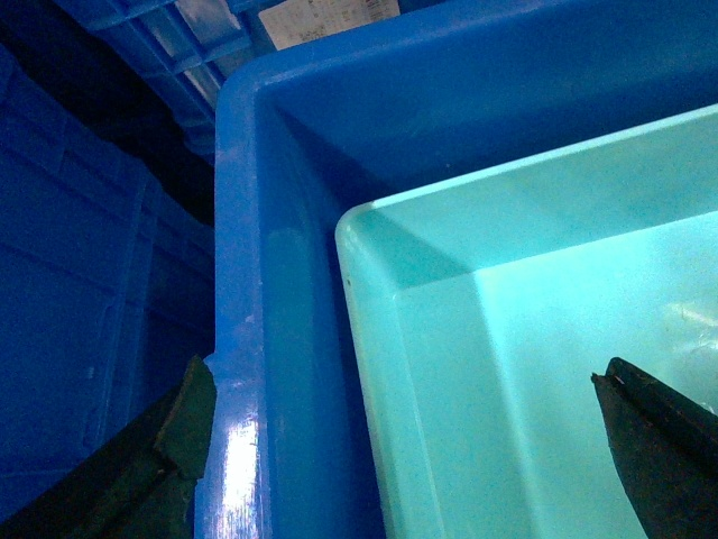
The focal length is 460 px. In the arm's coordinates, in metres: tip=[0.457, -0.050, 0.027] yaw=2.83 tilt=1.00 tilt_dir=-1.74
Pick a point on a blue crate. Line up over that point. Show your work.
Blue crate: at (447, 90)
Going straight down, the gripper lands at: (462, 452)
Error right in the image ~ 0.018 m (measured in the arm's xy plane; from this camera angle, the point appears left of the landing spot)
Error up in the image ~ 0.128 m
Image right, in the arm's axes = (cos(yaw), sin(yaw)) = (cos(2.83), sin(2.83)) = (-0.952, 0.307)
Image up, in the arm's axes = (-sin(yaw), cos(yaw)) = (-0.307, -0.952)
Move = error right * image right + error up * image up = 0.018 * (-0.952, 0.307) + 0.128 * (-0.307, -0.952) = (-0.056, -0.116) m
New position = tip + move = (0.457, -0.050) + (-0.056, -0.116) = (0.401, -0.166) m
Length of the move = sqrt((-0.056)**2 + (-0.116)**2) = 0.129 m
Lined up to begin with (within 0.02 m)? 0.129 >= 0.02, so no
